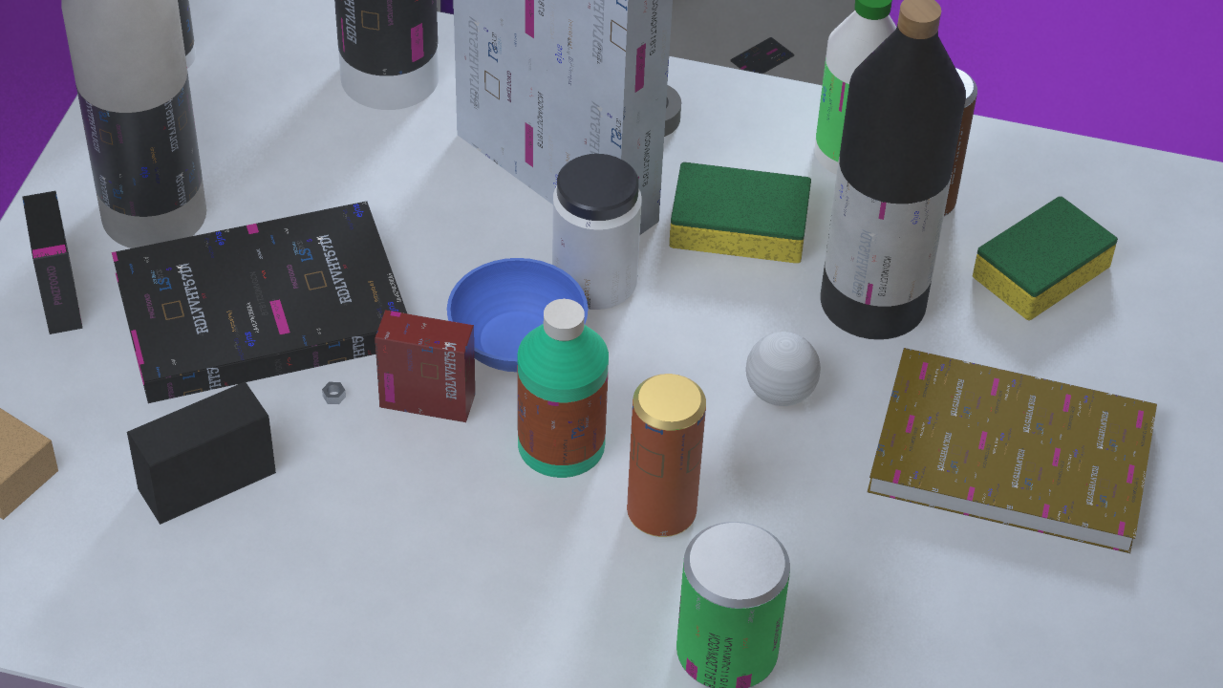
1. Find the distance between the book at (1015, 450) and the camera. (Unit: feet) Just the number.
6.0
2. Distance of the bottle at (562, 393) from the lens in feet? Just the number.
5.7
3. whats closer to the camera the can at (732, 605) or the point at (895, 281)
can at (732, 605)
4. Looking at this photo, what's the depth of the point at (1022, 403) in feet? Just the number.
6.1
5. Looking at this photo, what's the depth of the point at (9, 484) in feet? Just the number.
5.8
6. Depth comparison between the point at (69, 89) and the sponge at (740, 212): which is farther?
point at (69, 89)
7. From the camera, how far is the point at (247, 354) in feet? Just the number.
6.1
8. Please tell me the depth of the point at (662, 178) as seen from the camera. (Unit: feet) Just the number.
6.7
